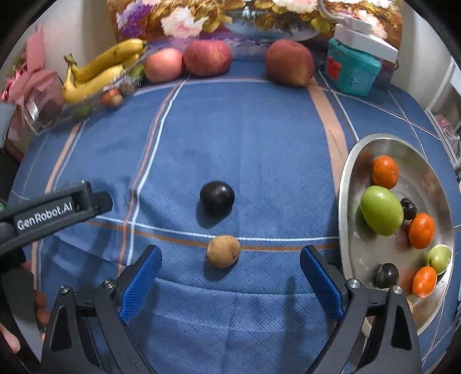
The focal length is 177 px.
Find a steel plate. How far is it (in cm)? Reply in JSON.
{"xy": [357, 160], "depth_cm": 12.9}
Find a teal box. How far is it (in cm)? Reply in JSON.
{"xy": [351, 71], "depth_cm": 16.7}
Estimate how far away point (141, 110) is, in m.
0.213
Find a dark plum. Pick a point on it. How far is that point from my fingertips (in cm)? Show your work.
Where the fingertips would meet: pixel (231, 246), depth: about 12.9 cm
Dark plum: pixel (216, 198), depth: about 13.6 cm
Ahead = object depth - fingertip depth = 13.6 - 12.9 = 0.7 cm
Right of the fingertips: about -1.1 cm
Down from the fingertips: about -3.6 cm
Total distance = sqrt(ahead^2 + right^2 + down^2) = sqrt(0.7^2 + (-1.1)^2 + (-3.6)^2) = 3.8 cm
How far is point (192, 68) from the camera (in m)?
0.218
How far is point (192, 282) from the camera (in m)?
0.129
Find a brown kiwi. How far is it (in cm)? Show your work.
Location: (224, 251)
Edges: (207, 246), (238, 256)
Apparent span = sqrt((238 - 207)^2 + (256 - 246)^2) = 33 px
Physical span: about 2.4 cm
Distance = focal length * physical span / apparent span = 177 * 2.4 / 33 = 12.9 cm
